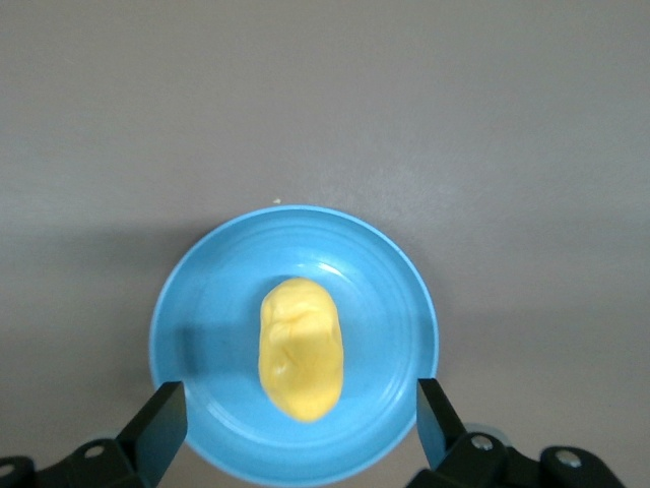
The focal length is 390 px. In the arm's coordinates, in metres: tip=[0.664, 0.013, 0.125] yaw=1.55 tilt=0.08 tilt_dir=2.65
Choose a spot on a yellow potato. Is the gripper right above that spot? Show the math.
Yellow potato: pixel (301, 343)
Going straight down, the gripper lands at: (304, 340)
Offset right in the picture ≈ -0.002 m
Offset up in the picture ≈ -0.001 m
Picture right, in the arm's axes = (cos(yaw), sin(yaw)) = (cos(1.55), sin(1.55)) = (0.021, 1.000)
Picture up, in the arm's axes = (-sin(yaw), cos(yaw)) = (-1.000, 0.021)
Move = offset right * picture right + offset up * picture up = -0.002 * (0.021, 1.000) + (-0.001) * (-1.000, 0.021) = (0.001, -0.002) m
New position = tip + move = (0.664, 0.013) + (0.001, -0.002) = (0.665, 0.011) m
Distance to move = sqrt(0.001^2 + (-0.002)^2) = 0.002 m
Lined up (within 0.02 m)? 0.002 < 0.02, so yes
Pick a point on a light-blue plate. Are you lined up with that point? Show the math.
Light-blue plate: pixel (204, 341)
Going straight down, the gripper lands at: (304, 340)
Offset right in the picture ≈ -0.072 m
Offset up in the picture ≈ -0.011 m
Picture right, in the arm's axes = (cos(yaw), sin(yaw)) = (cos(1.55), sin(1.55)) = (0.021, 1.000)
Picture up, in the arm's axes = (-sin(yaw), cos(yaw)) = (-1.000, 0.021)
Move = offset right * picture right + offset up * picture up = -0.072 * (0.021, 1.000) + (-0.011) * (-1.000, 0.021) = (0.009, -0.072) m
New position = tip + move = (0.664, 0.013) + (0.009, -0.072) = (0.673, -0.059) m
Distance to move = sqrt(0.009^2 + (-0.072)^2) = 0.073 m
Lined up (within 0.02 m)? 0.073 >= 0.02, so no
